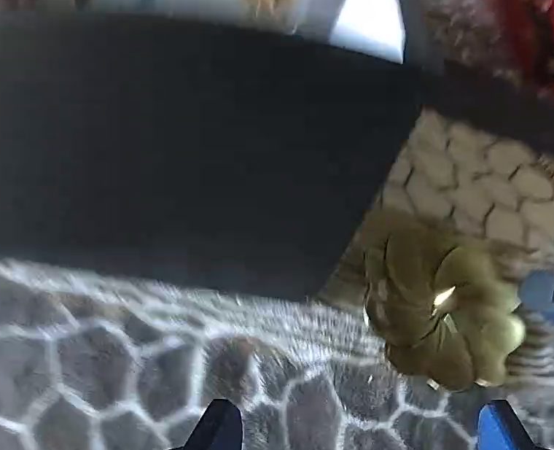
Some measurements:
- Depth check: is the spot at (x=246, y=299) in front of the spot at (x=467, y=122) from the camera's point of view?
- yes
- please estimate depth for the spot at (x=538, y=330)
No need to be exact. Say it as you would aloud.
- twenty centimetres
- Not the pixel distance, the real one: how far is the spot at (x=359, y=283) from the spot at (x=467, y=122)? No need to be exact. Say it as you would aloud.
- seventeen centimetres
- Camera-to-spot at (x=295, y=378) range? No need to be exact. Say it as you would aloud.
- seventeen centimetres
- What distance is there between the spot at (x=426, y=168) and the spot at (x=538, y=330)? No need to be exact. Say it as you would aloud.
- twelve centimetres
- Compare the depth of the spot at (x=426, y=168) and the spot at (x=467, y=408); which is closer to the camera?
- the spot at (x=467, y=408)
